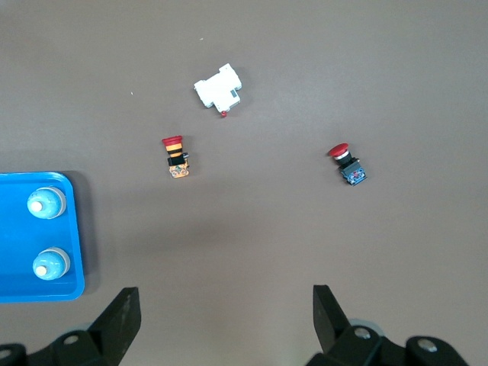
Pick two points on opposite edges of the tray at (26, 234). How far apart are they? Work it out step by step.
Real span ~ 26.1 cm
Edge pixels: (42, 172), (42, 300)
Apparent span = 300 - 172 = 128 px
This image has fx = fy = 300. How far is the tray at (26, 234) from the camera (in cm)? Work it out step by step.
Distance from the camera = focal length * real span / apparent span = 300 * 26.1 / 128 = 61.2 cm
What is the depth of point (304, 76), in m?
0.556
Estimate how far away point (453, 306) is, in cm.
62.2
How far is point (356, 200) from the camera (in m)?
0.590
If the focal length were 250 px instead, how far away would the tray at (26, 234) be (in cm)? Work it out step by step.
Distance from the camera = focal length * real span / apparent span = 250 * 26.1 / 128 = 51.0 cm
